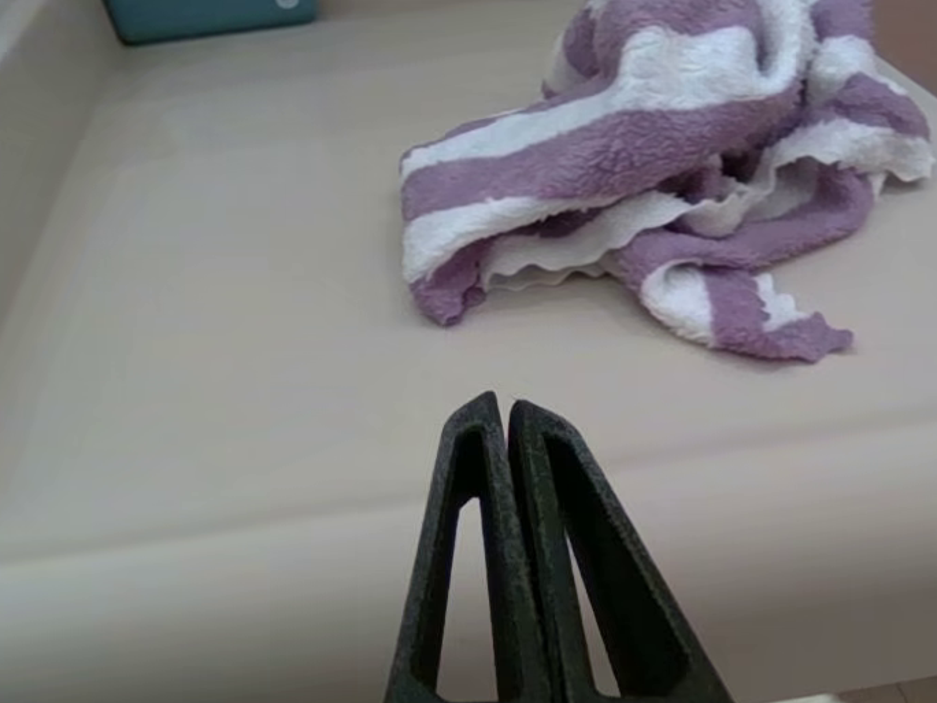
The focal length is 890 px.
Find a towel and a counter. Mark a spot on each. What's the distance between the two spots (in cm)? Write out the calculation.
Towel: pixel (665, 155), depth ≈ 26.0 cm
Counter: pixel (225, 306), depth ≈ 28.9 cm
Gap in the image plane ≈ 14.3 cm
Depth gap = 28.9 - 26.0 = 2.9 cm
Distance = √(gap in the image plane² + depth gap²) = √(14.3² + 2.9²) = 14.6 cm
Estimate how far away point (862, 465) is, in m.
0.223
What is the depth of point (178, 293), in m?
0.296
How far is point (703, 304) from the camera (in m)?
0.260
